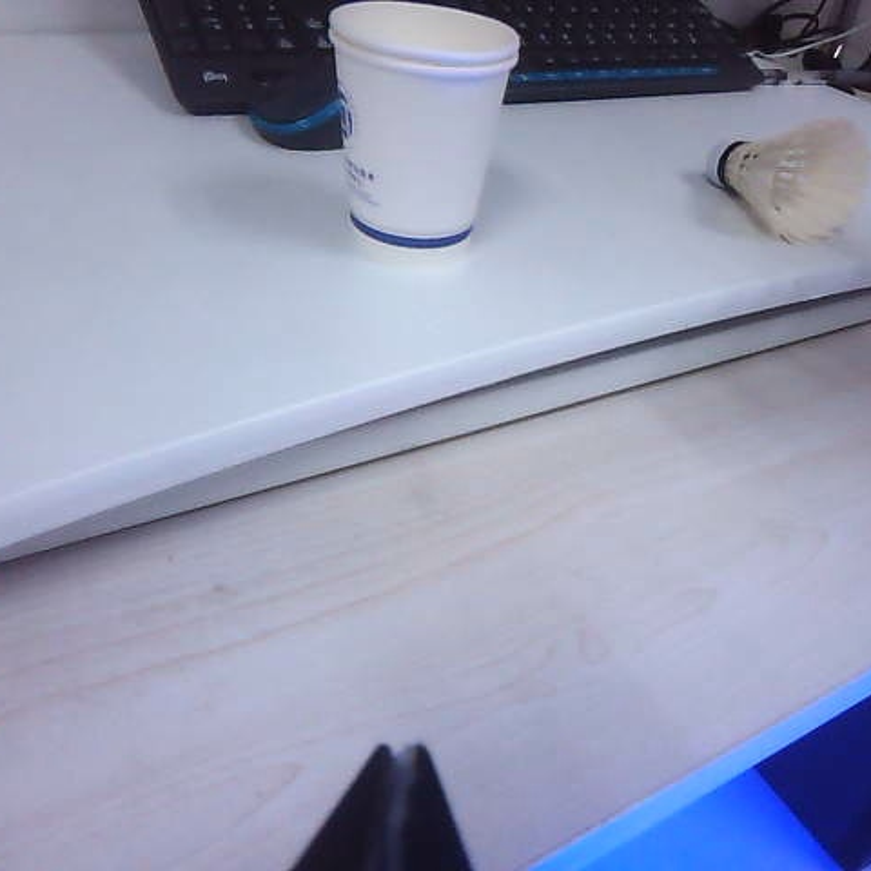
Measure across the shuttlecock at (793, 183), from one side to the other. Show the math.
True span ≈ 5.5 cm
Edge pixels: (781, 135), (807, 239)
Span in the image = √((807 - 781)² + (239 - 135)²) = 107 px
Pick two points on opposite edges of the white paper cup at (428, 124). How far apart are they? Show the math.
True span ≈ 6.0 cm
Edge pixels: (343, 124), (496, 124)
Span in the image = 496 - 343 = 153 px
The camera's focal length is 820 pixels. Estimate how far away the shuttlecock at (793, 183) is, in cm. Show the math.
Distance from the camera = focal length × true span / span in the image = 820 × 5.5 / 107 = 42.1 cm
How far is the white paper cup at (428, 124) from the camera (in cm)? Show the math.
Distance from the camera = focal length × true span / span in the image = 820 × 6.0 / 153 = 32.2 cm
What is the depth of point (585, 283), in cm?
36.7
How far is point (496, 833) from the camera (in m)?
0.23
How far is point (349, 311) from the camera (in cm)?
32.4
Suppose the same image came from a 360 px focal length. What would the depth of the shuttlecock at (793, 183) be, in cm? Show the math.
Distance from the camera = focal length × true span / span in the image = 360 × 5.5 / 107 = 18.5 cm
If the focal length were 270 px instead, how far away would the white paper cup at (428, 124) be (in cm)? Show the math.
Distance from the camera = focal length × true span / span in the image = 270 × 6.0 / 153 = 10.6 cm
